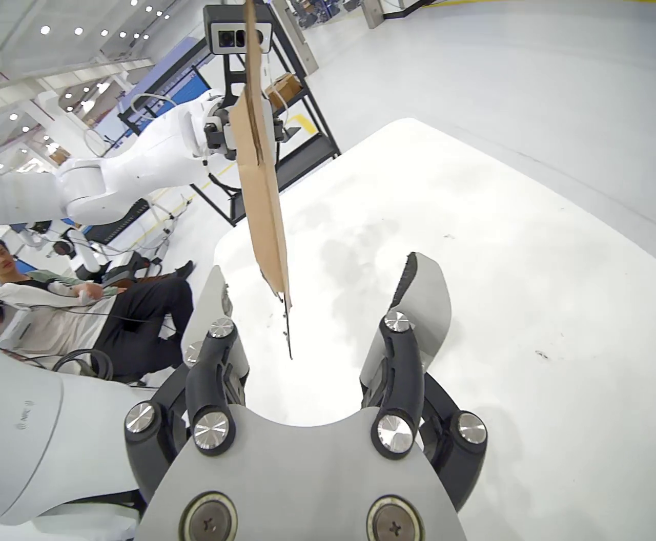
Estimate depth: pixel x=471, y=403. Roughly is fine.
Depth: 219 millimetres.
How much extra depth does pixel x=321, y=171 have over pixel x=529, y=206? Roughly is fine.
Roughly 345 millimetres.
What is the distance between the camera and pixel x=503, y=402? Roughly is fine.
It's about 206 millimetres away.
What depth would a depth sensor at the camera report for pixel x=300, y=359? Roughly is fine.
I'd estimate 352 millimetres.
Quick check: how far is pixel x=300, y=359 from pixel x=503, y=402? Roughly is fine.
About 239 millimetres, straight-line.
For this image, determine the depth of pixel x=508, y=306. Roughly is fine.
That's 246 millimetres.
